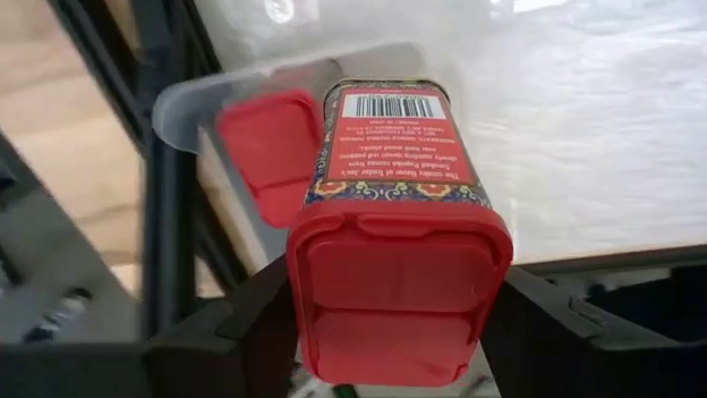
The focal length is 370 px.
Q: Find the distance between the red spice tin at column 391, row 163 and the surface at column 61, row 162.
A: 33 cm
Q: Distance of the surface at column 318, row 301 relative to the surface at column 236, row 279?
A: About 27 cm, straight-line.
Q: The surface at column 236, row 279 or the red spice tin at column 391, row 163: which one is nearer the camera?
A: The red spice tin at column 391, row 163 is nearer.
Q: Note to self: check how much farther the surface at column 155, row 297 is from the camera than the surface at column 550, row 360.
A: Something like 10 cm.
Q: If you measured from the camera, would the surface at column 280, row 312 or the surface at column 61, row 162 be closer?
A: Looks like the surface at column 280, row 312.
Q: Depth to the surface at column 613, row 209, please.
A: 27 cm, roughly.
